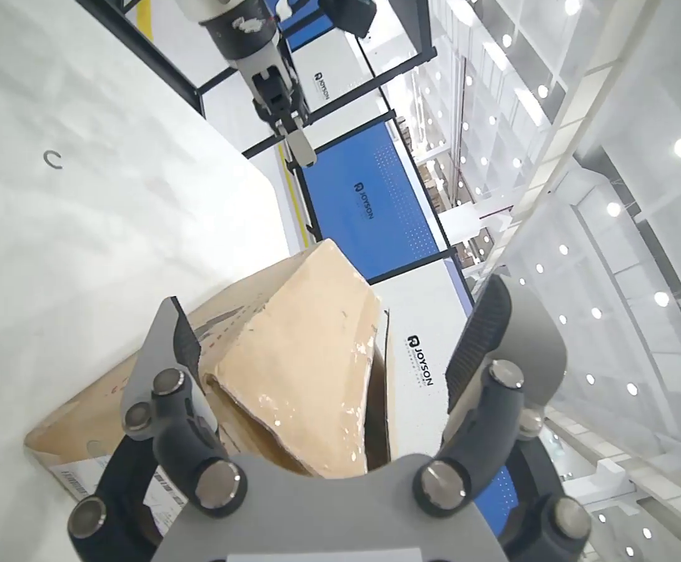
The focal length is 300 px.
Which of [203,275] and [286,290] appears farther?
[203,275]

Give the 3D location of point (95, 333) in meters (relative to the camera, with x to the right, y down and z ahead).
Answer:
(-0.209, 0.046, 0.258)

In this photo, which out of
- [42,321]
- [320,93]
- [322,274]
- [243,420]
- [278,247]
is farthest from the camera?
[320,93]

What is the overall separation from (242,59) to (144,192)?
0.201m

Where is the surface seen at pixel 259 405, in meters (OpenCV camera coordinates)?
(-0.043, 0.066, 0.162)

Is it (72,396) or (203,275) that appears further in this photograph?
(203,275)

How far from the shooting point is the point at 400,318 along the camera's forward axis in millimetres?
2482

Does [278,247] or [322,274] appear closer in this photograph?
[322,274]

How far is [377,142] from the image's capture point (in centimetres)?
270.6

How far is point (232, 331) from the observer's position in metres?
0.191

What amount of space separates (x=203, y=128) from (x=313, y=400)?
547mm

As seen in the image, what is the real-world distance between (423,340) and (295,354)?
2331mm

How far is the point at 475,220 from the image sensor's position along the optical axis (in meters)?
6.800

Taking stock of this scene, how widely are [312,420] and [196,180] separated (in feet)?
1.386

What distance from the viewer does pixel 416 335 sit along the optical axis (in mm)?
2423

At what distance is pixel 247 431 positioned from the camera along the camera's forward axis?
6.24 inches

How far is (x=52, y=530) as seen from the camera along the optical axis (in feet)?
0.601

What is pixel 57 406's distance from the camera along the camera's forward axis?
21.4cm

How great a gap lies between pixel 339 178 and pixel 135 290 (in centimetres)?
266.1

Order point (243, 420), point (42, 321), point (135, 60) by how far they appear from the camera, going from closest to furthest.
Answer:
1. point (243, 420)
2. point (42, 321)
3. point (135, 60)

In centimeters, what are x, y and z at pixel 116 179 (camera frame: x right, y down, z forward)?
(-25.1, -11.1, 32.8)

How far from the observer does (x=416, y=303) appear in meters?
2.444

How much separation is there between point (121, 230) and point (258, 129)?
98.20 inches
